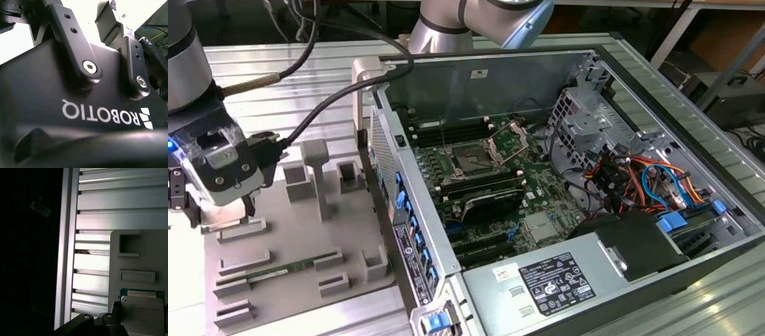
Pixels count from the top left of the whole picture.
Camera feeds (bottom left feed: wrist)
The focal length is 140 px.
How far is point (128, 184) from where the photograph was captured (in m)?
0.212

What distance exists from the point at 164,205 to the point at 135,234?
6.7cm

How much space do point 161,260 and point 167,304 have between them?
65mm

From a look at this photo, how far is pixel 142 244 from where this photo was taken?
0.199 metres

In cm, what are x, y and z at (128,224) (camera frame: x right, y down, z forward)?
(6.7, -4.2, 20.9)

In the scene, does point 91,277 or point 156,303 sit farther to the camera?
point 91,277

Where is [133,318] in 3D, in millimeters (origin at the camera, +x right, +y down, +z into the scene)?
(53, 72, 148)

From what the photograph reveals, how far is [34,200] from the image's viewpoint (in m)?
1.200

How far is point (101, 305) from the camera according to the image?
212 mm

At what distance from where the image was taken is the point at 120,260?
205 mm

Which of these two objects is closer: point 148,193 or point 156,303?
point 156,303

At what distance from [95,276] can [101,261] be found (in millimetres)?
25

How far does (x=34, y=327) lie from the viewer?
113.9 centimetres

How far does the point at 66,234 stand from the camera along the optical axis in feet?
0.745

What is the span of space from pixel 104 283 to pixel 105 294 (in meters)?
0.016

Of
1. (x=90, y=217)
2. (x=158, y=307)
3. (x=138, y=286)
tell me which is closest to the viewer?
(x=158, y=307)

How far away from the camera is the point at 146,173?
205 mm
